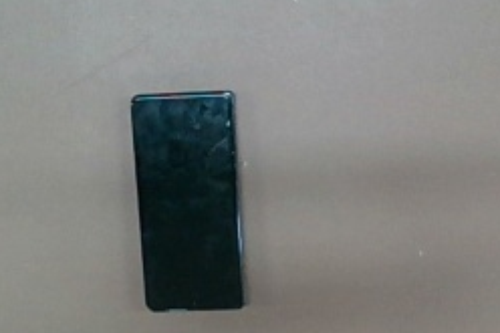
depth at the phone @ <186, 132> (centimeters) = 54.8
the phone @ <186, 132> real-world length (centimeters) = 15.5
the phone @ <186, 132> aperture needed (centimeters) = 7.2
